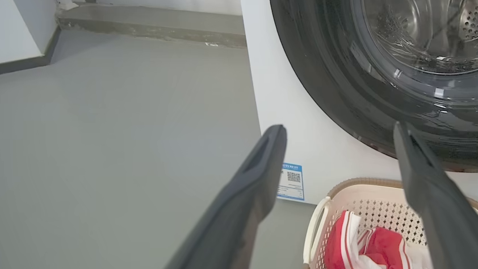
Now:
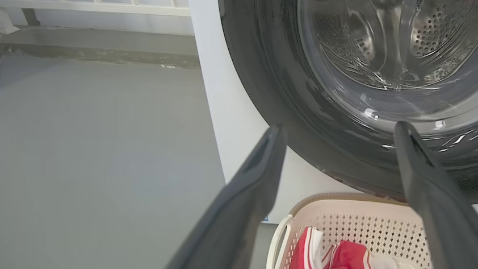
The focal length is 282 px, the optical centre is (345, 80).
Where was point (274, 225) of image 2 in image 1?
[313, 205]
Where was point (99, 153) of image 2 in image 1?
[148, 123]
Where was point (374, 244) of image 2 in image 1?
[410, 234]
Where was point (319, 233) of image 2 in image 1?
[357, 218]
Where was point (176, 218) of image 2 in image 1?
[218, 190]
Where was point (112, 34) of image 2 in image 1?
[161, 12]
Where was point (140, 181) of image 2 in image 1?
[185, 152]
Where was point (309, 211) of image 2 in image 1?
[347, 194]
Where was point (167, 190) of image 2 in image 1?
[209, 163]
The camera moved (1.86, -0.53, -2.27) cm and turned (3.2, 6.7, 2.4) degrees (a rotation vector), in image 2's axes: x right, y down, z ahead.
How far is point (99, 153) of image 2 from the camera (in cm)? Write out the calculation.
In image 1: (148, 123)
Lens distortion: too large to triangulate
Depth ≈ 73.8 cm
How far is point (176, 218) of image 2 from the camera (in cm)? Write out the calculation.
In image 1: (218, 190)
Lens distortion: small
Corrected for the turn = (218, 190) rotated by (-3.2, -6.7, -2.4) degrees = (178, 223)
Shift in y = 223 - 218 = 5 px, too small to triangulate
Depth ≈ 58.7 cm
